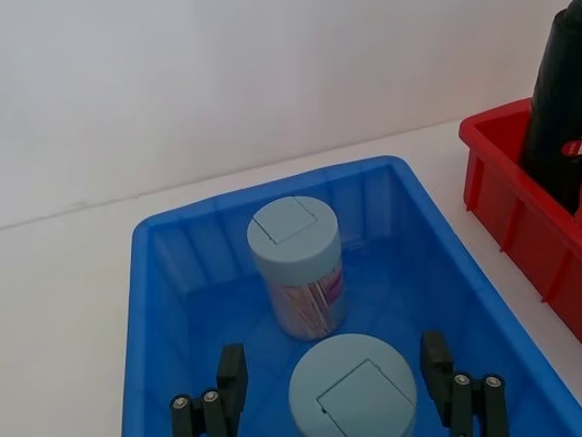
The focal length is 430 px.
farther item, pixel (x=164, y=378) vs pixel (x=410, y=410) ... pixel (x=164, y=378)
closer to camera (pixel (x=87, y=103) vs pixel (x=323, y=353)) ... pixel (x=323, y=353)
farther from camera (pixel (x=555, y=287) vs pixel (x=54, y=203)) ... pixel (x=54, y=203)
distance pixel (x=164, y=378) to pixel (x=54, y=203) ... 22 centimetres
